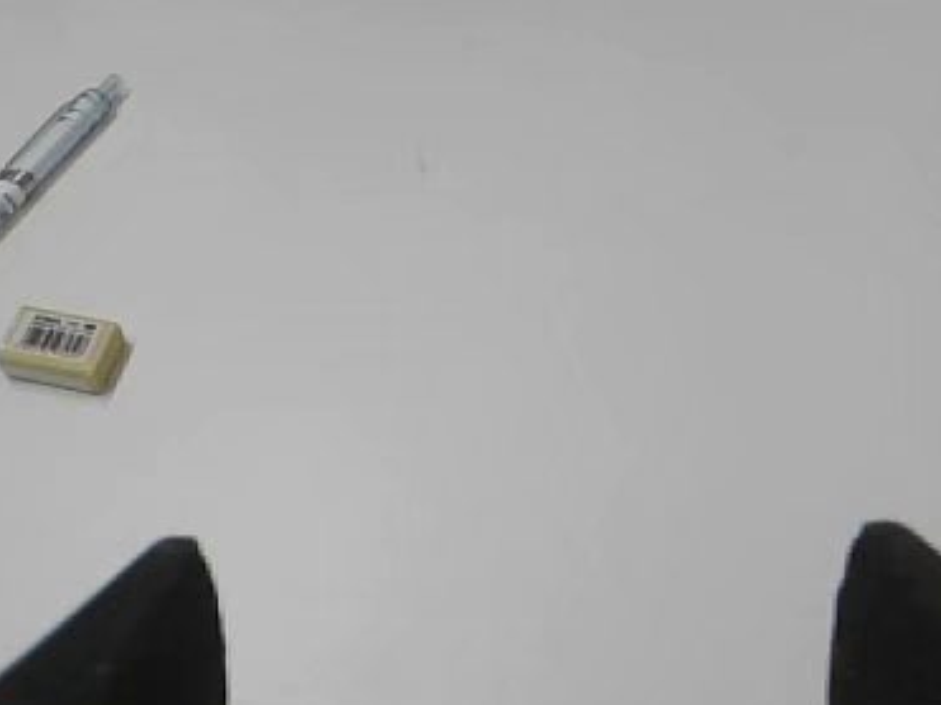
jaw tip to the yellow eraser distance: 30.3 cm
